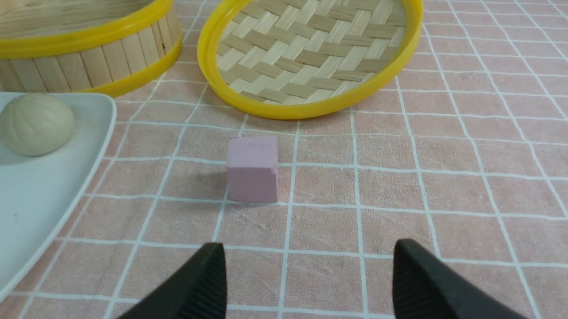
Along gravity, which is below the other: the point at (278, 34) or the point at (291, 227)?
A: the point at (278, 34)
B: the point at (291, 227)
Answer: B: the point at (291, 227)
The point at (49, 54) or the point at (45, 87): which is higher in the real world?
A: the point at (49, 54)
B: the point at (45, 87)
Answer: A: the point at (49, 54)
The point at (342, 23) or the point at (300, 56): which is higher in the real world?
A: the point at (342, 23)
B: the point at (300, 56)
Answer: A: the point at (342, 23)
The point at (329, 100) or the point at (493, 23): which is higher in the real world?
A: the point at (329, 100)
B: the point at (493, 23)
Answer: A: the point at (329, 100)
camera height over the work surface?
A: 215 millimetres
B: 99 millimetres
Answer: A: 215 millimetres
